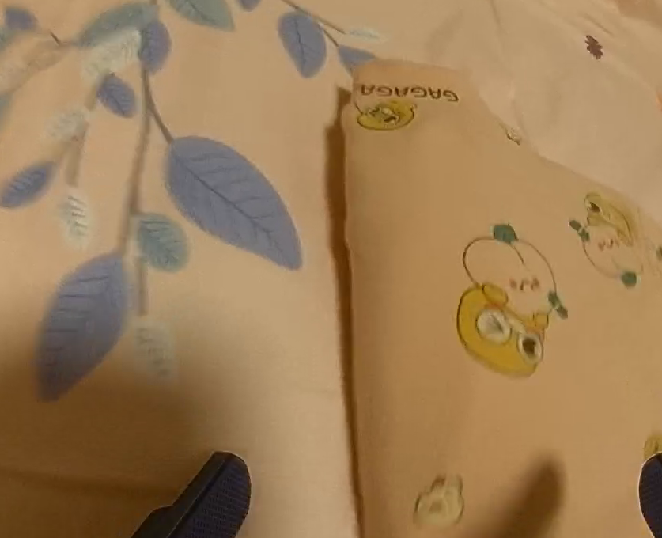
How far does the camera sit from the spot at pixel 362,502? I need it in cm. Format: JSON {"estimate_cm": 12.3}
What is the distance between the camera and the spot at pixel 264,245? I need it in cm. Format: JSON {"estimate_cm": 15.1}
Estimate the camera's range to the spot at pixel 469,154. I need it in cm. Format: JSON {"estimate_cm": 16.3}
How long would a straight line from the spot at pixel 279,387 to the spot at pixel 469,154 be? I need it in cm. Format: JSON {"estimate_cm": 10.0}
